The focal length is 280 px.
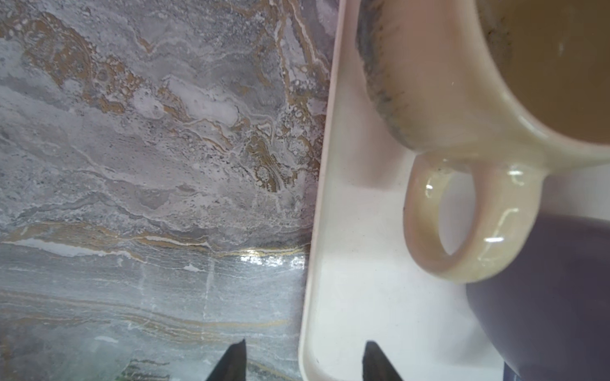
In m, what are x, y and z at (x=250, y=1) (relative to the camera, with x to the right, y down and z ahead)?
(-0.027, -0.089, 0.142)

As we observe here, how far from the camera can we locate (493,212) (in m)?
0.084

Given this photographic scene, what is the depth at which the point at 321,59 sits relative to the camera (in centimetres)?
14.7

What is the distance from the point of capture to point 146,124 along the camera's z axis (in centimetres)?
15.0

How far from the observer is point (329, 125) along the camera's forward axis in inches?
5.44

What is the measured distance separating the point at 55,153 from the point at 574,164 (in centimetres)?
22.3

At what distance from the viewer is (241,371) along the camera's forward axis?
0.087 meters

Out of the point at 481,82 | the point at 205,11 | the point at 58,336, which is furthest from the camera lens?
the point at 58,336

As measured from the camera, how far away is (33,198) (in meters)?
0.155

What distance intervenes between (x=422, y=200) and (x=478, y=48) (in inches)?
2.16

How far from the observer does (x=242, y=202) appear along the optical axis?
0.158m

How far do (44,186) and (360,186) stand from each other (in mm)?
176

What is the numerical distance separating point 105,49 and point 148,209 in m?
0.080

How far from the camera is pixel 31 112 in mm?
148

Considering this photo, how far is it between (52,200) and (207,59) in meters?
0.115

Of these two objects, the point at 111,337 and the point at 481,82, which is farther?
the point at 111,337

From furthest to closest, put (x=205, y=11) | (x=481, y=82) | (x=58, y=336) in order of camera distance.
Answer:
(x=58, y=336), (x=205, y=11), (x=481, y=82)

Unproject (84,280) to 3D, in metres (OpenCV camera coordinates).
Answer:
(-0.132, 0.050, 0.163)

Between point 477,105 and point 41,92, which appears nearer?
point 477,105

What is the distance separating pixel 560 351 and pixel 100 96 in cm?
23.1

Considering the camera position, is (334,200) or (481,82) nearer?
(481,82)

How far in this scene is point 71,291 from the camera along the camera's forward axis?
0.538 ft

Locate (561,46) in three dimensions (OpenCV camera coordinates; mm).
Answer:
(101, -53, 110)
